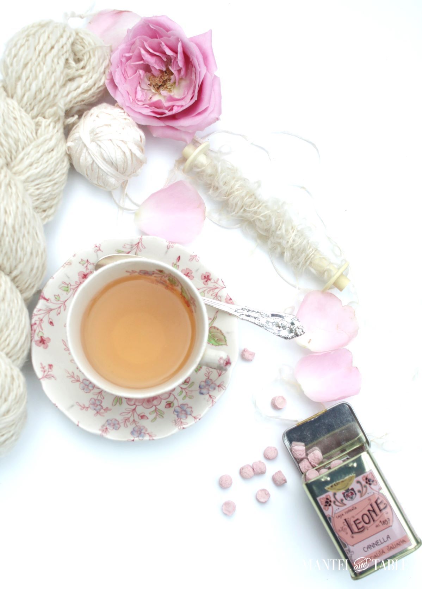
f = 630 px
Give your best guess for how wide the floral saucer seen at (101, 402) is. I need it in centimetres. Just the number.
13.9

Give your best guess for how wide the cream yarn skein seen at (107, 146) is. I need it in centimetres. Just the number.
5.8

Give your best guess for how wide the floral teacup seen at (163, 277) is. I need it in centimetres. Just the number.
9.7

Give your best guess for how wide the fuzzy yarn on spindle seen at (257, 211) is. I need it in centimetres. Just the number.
3.0

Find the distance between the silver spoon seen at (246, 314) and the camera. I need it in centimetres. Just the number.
43.6

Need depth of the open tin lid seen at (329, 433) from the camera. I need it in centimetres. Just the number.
45.6

